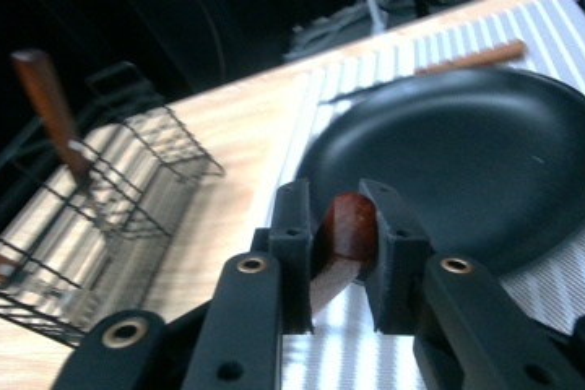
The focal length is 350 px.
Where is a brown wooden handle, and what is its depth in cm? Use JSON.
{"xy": [31, 62], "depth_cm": 20.0}
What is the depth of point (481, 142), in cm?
26.4
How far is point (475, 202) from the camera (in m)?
0.23
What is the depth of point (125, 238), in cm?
40.3
